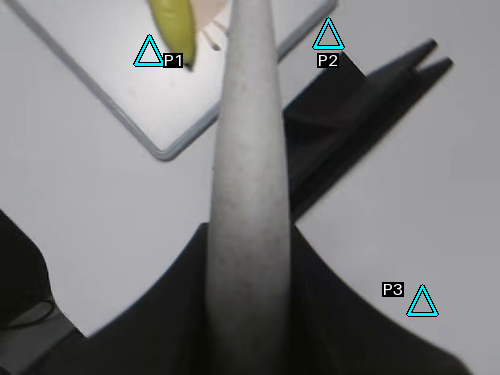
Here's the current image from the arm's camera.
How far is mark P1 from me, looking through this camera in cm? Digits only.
32.8
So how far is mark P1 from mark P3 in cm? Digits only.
33.6
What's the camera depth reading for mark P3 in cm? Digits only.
36.3
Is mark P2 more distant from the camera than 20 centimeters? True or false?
True.
